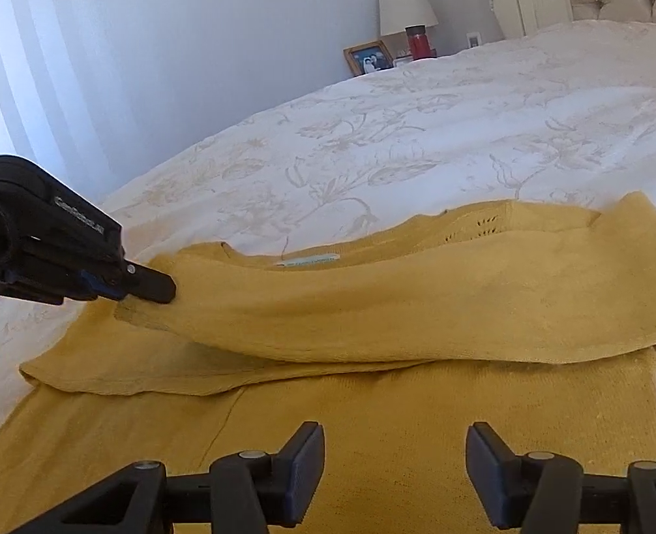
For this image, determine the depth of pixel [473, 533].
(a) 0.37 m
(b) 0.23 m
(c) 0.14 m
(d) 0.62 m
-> c
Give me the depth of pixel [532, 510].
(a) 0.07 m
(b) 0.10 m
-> a
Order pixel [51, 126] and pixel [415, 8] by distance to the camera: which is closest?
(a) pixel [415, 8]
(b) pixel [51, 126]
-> b
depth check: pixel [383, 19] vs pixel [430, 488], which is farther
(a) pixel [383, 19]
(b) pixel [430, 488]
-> a
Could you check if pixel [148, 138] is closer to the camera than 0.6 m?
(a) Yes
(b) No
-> b
